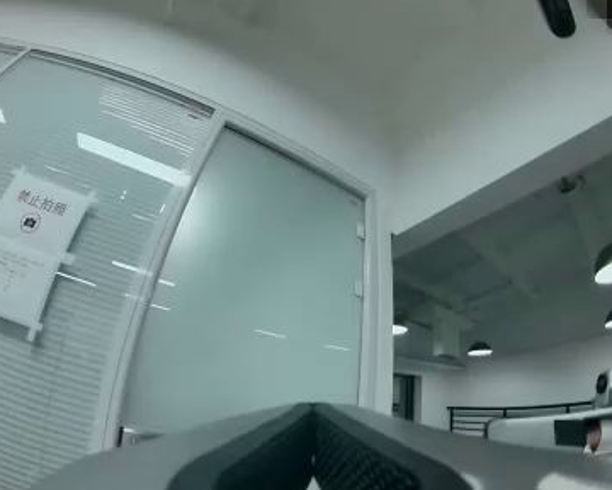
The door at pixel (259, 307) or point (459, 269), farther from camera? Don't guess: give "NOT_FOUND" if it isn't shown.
I think point (459, 269).
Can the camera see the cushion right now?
nope
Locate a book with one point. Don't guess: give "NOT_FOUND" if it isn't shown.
NOT_FOUND
